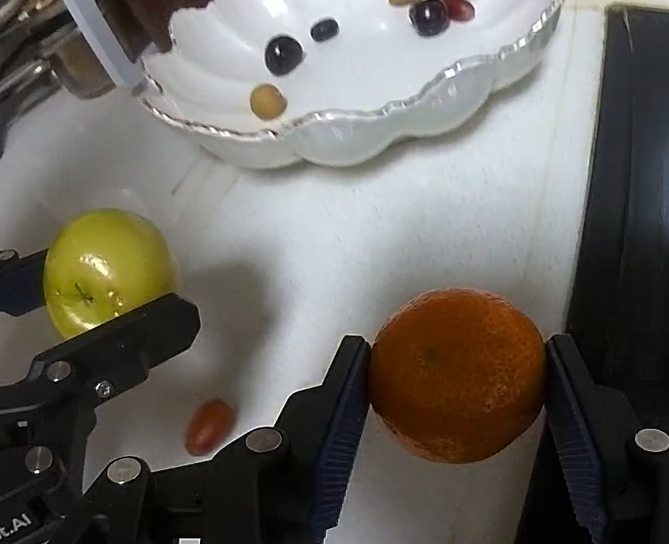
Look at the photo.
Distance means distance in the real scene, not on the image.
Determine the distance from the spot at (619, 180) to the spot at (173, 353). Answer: Somewhere around 0.206 metres.
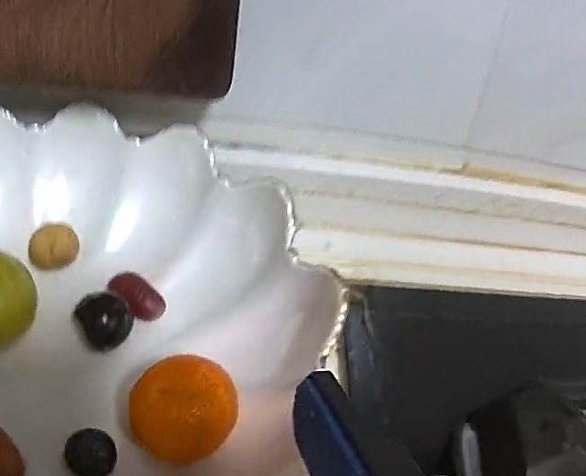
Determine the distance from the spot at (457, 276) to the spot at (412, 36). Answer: Somewhere around 0.148 metres.
